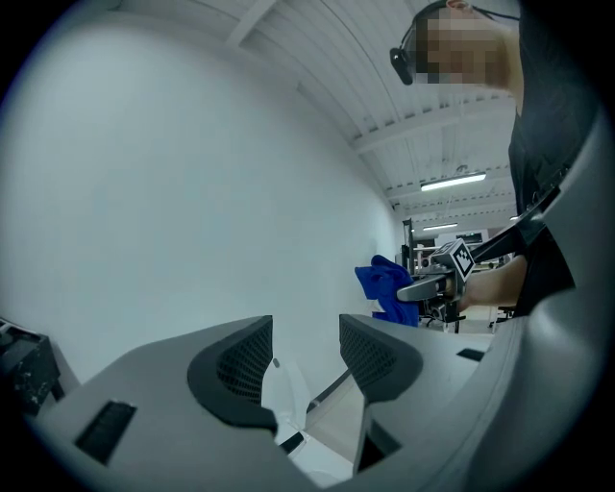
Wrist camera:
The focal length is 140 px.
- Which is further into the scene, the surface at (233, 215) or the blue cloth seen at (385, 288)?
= surface at (233, 215)
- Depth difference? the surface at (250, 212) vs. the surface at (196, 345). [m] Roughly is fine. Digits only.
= 0.50
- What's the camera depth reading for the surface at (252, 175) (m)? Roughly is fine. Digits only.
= 0.58
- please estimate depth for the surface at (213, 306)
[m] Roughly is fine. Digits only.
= 0.39
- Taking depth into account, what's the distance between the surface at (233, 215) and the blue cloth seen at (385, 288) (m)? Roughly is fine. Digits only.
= 0.53
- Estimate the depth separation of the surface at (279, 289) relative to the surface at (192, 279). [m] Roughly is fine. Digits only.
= 0.24
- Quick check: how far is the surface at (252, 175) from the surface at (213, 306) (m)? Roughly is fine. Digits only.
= 0.54
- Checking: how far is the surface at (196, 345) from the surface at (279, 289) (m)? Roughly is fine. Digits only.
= 0.57
